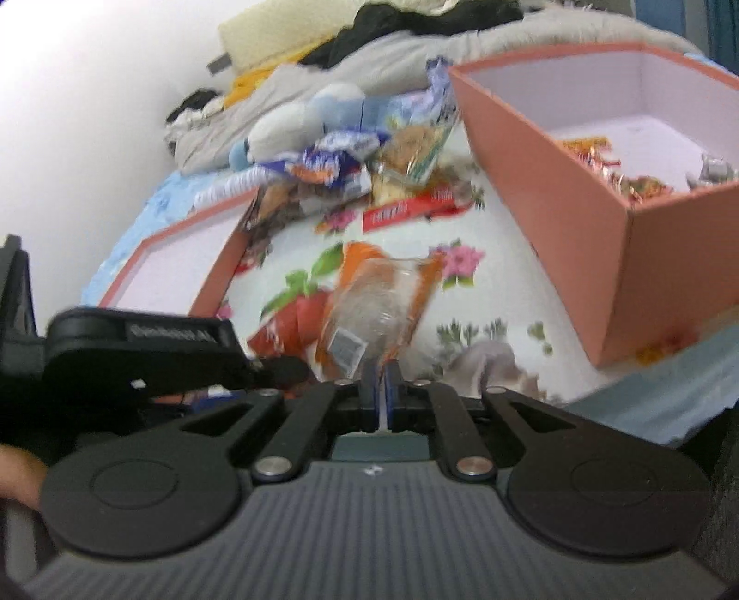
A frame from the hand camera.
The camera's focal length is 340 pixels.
i need the depth for the spot at column 562, row 228
[mm] 174 mm.
Can you tell me which is farther away, the spot at column 209, row 60 or the deep pink box seen at column 596, row 217? The spot at column 209, row 60.
What is the distance between the camera and the spot at column 196, row 65 (mm)? 1616 mm.
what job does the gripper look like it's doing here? It seems to be picking up snack packets from the table and putting them in a box.
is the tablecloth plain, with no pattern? No, it has flowers and leaves on it.
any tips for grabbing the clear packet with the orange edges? Pinch it gently by an edge so the wrapper doesn't tear and the contents don't get crushed.
Distance, the deep pink box seen at column 596, row 217 to the spot at column 141, row 273 (mm)? 660 mm.
